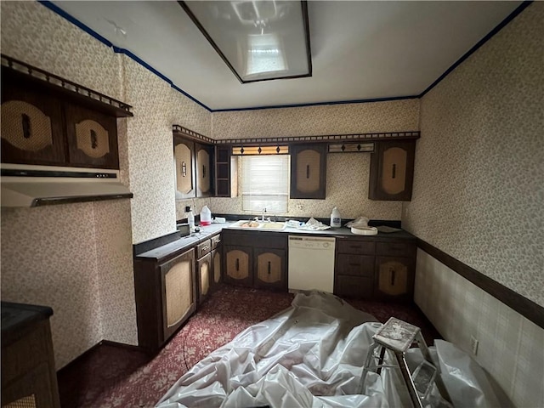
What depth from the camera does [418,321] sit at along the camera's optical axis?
2.26 meters

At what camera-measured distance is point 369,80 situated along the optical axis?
2279mm

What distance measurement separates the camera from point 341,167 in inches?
121

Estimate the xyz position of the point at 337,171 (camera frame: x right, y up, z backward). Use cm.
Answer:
(93, 47, -309)

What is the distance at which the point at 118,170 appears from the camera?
1697mm

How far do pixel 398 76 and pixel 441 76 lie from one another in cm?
39

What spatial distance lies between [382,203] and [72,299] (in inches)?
134

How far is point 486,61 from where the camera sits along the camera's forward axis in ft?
4.97

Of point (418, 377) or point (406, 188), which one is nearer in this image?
point (418, 377)

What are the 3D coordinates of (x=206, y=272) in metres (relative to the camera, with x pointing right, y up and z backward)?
(-0.77, -0.81, -2.57)

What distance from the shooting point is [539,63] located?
115cm

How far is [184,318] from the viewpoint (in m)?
2.13

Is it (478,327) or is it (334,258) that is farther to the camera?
(334,258)

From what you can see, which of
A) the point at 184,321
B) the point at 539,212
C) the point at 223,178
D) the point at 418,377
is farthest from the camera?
the point at 223,178

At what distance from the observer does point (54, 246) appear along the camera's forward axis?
1453 mm

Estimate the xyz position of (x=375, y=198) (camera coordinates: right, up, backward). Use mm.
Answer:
(1332, 71, -2795)

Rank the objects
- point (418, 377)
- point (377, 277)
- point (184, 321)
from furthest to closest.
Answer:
point (377, 277) > point (184, 321) > point (418, 377)

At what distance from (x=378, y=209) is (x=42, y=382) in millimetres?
3335

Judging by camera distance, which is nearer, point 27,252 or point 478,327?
point 27,252

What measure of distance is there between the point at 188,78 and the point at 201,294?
7.61ft

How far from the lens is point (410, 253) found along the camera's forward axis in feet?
8.25

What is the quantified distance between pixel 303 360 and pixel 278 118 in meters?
2.86

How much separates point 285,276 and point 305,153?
167 cm
